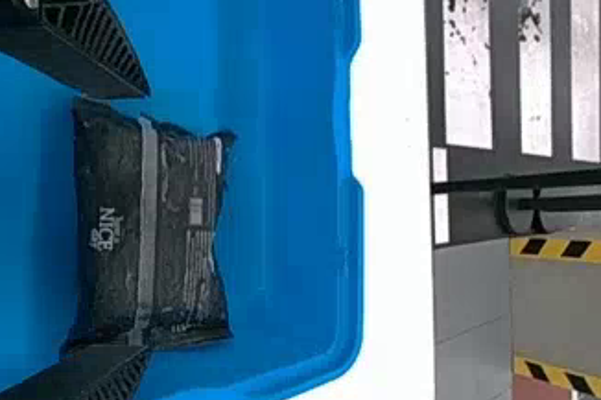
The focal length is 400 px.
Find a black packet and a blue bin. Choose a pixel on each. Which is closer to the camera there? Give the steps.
Black packet: pixel (150, 168), depth ≈ 20.6 cm
Blue bin: pixel (247, 59), depth ≈ 28.1 cm
Depths: 20.6 < 28.1
Answer: black packet
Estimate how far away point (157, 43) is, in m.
0.249
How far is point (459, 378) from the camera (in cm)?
181.3
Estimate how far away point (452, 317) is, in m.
1.770
